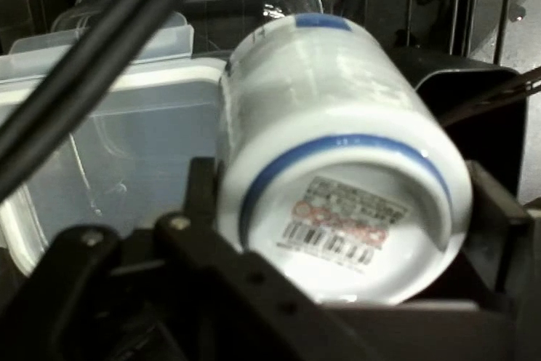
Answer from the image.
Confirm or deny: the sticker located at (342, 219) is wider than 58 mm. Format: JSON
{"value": false}

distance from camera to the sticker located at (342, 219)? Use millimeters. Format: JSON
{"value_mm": 141}

